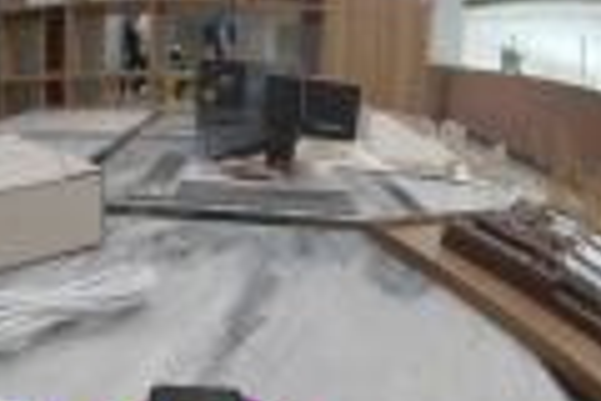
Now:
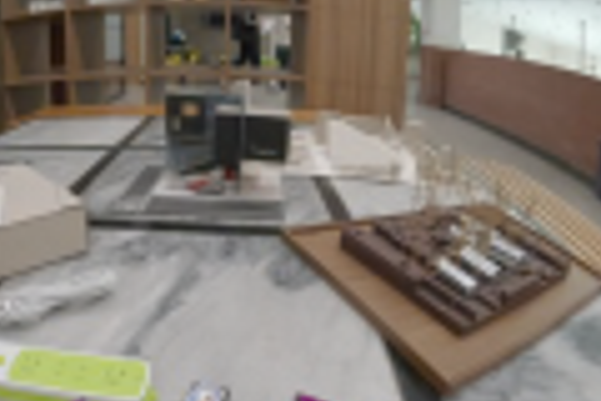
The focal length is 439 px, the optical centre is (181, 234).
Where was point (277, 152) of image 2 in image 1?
[345, 128]
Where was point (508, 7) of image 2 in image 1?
[508, 26]
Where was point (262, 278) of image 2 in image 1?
[365, 283]
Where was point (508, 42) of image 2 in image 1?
[507, 62]
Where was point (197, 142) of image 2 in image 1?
[233, 121]
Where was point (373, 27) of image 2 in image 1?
[390, 32]
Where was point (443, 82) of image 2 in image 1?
[444, 101]
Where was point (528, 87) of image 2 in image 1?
[533, 104]
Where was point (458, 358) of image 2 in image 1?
out of view
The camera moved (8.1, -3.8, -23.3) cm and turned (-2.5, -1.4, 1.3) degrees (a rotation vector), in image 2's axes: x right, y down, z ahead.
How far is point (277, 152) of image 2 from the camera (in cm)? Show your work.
In image 1: (345, 128)
Lens distortion: too large to triangulate
Estimated depth ≈ 89.8 cm
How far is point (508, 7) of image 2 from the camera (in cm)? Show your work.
In image 1: (508, 26)
Lens distortion: too large to triangulate
Estimated depth ≈ 471.1 cm
